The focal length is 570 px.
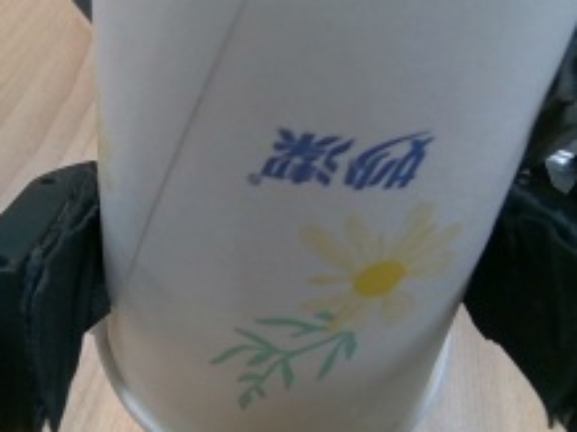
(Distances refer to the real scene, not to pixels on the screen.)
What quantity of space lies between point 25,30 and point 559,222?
0.931ft

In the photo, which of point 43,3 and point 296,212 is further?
point 43,3

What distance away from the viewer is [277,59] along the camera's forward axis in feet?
0.174

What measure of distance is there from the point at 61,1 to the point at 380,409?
0.298 m

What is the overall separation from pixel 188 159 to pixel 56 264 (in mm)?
26

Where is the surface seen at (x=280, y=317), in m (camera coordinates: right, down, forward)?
(-0.001, 0.013, 0.074)

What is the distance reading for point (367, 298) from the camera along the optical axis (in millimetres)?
74

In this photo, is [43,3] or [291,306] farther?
[43,3]

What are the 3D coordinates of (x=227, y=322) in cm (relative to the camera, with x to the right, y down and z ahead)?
(-0.8, 1.4, 7.5)

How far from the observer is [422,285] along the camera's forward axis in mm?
77

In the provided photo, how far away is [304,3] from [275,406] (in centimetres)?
5.9

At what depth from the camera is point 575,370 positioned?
0.251ft

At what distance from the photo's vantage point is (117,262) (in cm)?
8.2

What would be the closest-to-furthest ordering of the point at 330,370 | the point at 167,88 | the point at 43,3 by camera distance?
the point at 167,88, the point at 330,370, the point at 43,3

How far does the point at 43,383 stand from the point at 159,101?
41mm

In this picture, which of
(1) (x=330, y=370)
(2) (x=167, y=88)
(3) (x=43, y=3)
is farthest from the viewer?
(3) (x=43, y=3)

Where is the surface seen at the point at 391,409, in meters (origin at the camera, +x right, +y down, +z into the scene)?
(0.016, 0.031, 0.095)

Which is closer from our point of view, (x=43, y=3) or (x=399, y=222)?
(x=399, y=222)

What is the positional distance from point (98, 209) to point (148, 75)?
0.034 metres

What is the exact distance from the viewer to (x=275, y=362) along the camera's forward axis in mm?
79

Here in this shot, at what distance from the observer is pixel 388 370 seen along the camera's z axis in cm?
8.7

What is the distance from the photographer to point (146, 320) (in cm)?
8.2

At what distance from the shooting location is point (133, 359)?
91mm
